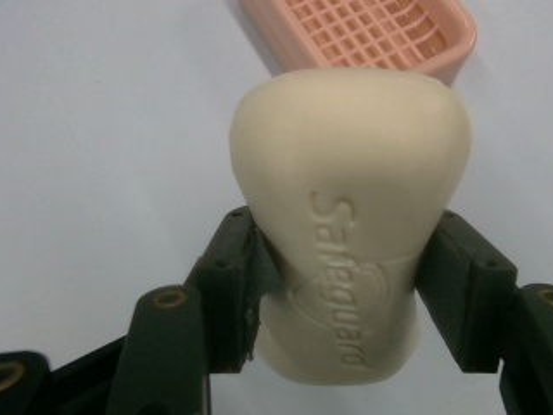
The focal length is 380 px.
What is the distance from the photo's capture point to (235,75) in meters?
0.202

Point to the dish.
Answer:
(372,35)

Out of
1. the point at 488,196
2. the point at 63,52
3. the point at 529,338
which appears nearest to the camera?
the point at 529,338

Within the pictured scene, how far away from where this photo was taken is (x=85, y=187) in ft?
0.613

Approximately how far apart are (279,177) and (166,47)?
0.540 ft

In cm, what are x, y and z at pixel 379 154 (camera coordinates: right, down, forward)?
(2.0, -1.0, 7.0)

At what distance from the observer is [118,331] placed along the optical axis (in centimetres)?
17.0

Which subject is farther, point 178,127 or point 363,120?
point 178,127

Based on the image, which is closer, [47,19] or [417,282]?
[417,282]

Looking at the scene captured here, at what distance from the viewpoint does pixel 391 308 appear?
0.286ft

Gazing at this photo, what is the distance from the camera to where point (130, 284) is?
0.572 ft

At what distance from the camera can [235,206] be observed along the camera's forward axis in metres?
0.183

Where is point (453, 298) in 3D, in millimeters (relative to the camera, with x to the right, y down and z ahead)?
(37, 19, 76)

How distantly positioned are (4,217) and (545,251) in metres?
0.261

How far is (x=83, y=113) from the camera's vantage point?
197 mm

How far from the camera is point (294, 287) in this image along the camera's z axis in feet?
0.290

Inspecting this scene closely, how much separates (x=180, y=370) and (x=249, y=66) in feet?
0.590
